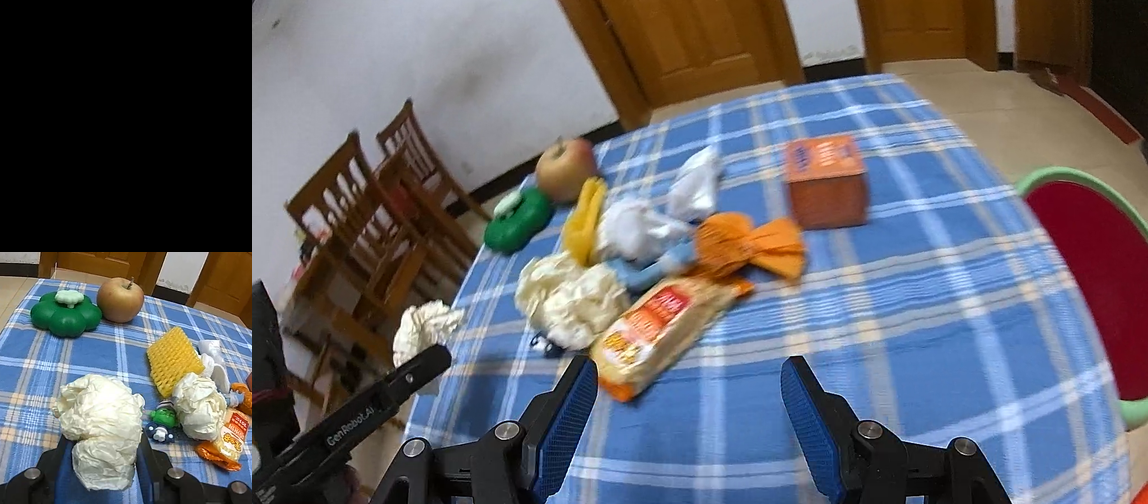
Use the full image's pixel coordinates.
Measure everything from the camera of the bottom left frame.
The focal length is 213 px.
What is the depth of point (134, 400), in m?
0.12
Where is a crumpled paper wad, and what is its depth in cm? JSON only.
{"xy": [101, 427], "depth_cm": 10.4}
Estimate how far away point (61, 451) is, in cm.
9.5
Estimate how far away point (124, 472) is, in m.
0.10
